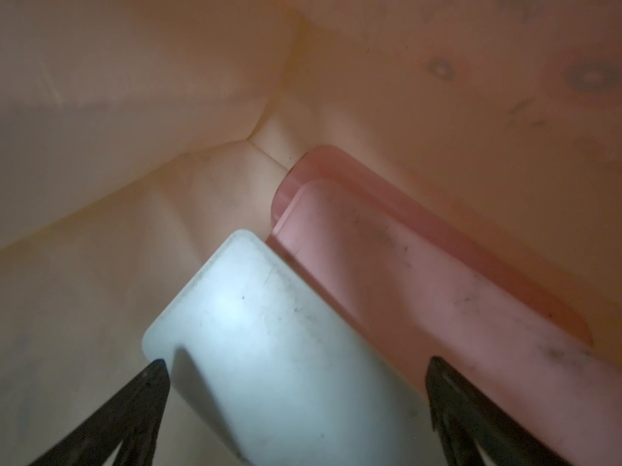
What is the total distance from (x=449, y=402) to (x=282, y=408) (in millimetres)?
60

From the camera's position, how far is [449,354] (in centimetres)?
13.3

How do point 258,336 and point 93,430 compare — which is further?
point 258,336

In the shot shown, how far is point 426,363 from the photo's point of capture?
0.429ft

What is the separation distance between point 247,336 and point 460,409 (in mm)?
77

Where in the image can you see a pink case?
(429, 282)

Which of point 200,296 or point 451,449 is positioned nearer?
point 451,449

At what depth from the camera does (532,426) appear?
0.125 m

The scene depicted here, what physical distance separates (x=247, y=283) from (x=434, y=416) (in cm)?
8.3

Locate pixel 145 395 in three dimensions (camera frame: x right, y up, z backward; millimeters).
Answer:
(-52, -47, -79)

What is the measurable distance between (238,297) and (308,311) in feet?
0.100

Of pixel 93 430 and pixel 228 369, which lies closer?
pixel 93 430

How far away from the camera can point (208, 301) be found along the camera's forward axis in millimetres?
110

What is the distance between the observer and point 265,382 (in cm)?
10.6

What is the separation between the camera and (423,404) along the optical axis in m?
0.111

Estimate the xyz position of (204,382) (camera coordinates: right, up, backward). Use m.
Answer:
(-0.044, -0.057, -0.106)

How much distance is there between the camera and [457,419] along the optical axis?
8.5 cm

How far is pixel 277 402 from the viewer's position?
10.5cm

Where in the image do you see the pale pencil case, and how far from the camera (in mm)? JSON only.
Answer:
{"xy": [280, 342], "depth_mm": 109}
